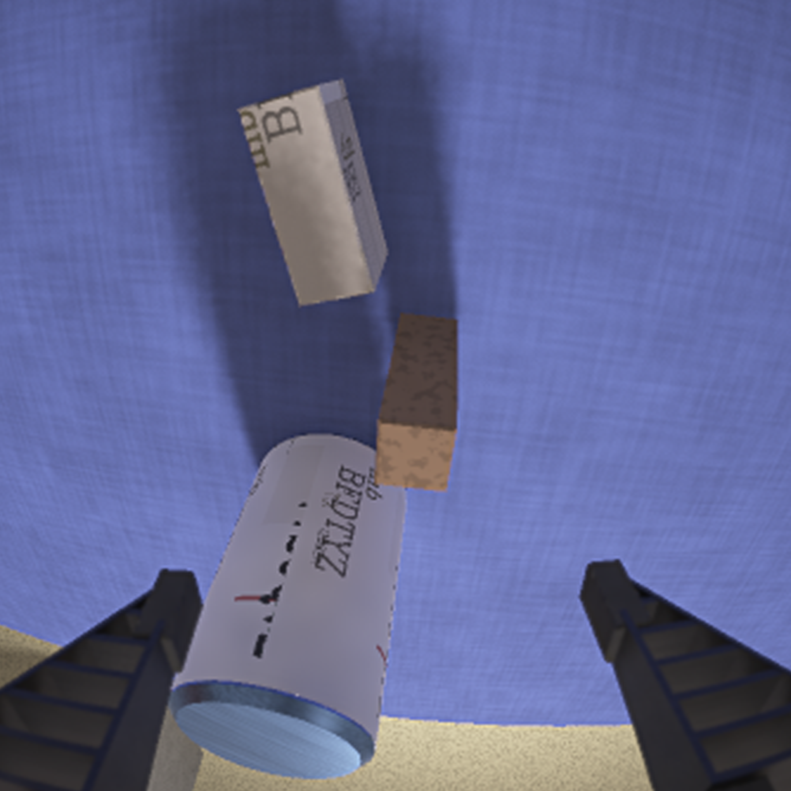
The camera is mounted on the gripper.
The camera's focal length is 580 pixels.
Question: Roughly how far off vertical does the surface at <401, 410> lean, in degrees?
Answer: 2

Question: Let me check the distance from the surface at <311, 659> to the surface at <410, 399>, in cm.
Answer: 7.8

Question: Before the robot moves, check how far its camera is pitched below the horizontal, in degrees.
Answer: 56

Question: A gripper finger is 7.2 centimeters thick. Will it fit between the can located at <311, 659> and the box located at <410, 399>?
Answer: No

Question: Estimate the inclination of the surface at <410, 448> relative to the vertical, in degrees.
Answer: 90

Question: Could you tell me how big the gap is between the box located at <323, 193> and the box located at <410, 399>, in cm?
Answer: 2.3

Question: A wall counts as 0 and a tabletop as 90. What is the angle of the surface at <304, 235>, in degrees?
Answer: 90

